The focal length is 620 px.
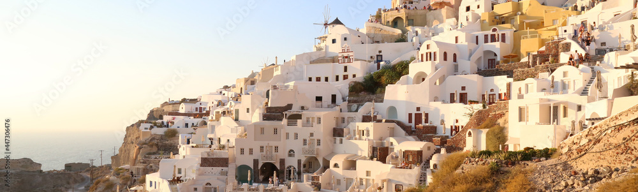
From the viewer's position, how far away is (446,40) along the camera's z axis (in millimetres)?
46906

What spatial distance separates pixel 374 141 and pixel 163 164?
1423 cm

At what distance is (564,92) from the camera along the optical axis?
108 ft

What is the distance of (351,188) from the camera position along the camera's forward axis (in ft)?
116

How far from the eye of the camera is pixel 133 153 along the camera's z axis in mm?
61125

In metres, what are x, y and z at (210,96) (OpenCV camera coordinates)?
(-11.86, 0.00, 68.00)

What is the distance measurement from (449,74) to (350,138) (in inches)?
331

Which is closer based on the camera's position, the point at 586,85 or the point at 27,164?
the point at 586,85

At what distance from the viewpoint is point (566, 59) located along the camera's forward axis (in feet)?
120

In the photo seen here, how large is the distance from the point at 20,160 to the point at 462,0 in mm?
50695

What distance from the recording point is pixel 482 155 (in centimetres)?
2361

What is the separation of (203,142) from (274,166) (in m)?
10.4

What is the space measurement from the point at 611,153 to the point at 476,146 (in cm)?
1449

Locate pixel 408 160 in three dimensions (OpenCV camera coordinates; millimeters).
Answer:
(5062, 3639, 35219)

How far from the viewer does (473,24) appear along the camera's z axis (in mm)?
48031

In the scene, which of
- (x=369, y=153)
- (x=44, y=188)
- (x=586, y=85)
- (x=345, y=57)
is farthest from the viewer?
(x=44, y=188)

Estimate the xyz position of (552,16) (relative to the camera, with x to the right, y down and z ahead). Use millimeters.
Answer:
(17269, -5890, 46062)

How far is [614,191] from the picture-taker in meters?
17.2

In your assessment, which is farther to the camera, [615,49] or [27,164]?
[27,164]

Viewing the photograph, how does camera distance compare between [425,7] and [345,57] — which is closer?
[345,57]

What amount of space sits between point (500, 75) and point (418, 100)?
5.42 meters

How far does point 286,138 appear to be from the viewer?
41812 millimetres

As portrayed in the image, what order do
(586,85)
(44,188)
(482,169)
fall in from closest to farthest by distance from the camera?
(482,169)
(586,85)
(44,188)
